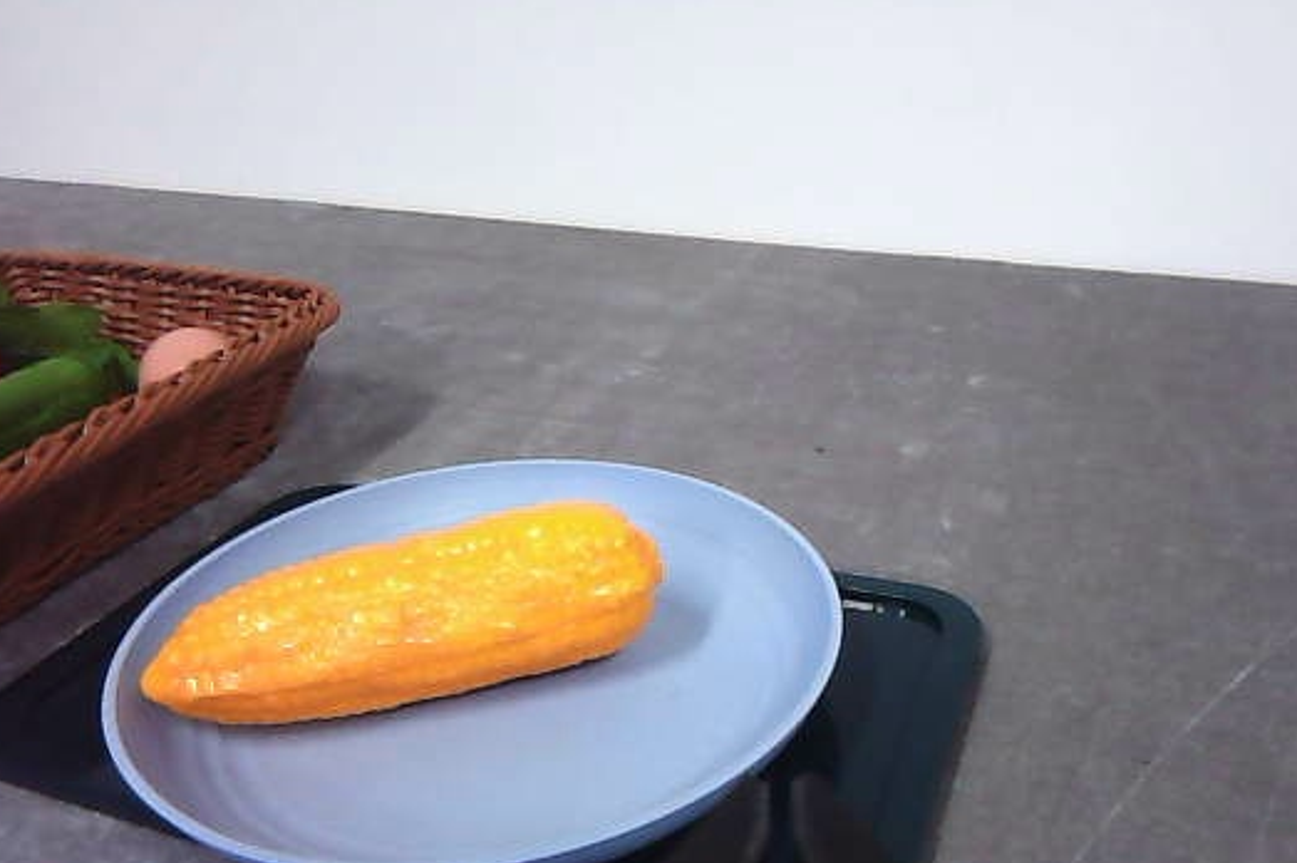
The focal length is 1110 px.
Tell me the distance between the camera and the flat black tray. No need to be exact.
Answer: 0.34 metres
What's the distance from my viewpoint to the blue plate? No need to be exact.
Answer: 0.32 metres
Find the true width of the orange-yellow corn. No need to be exact.
Answer: 0.05 metres
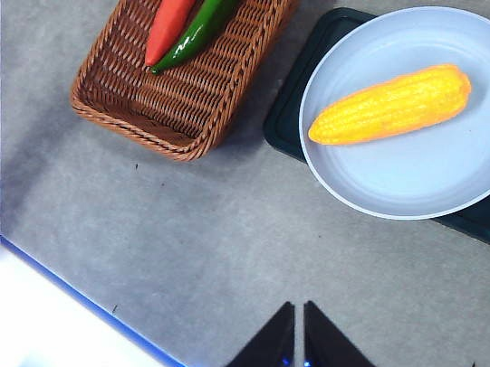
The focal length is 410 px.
Tell me the distance between the camera and the brown wicker basket. No need to be exact.
Answer: 0.45 metres
What's the distance from my viewpoint to the blue plate? No need to be exact.
Answer: 0.35 metres
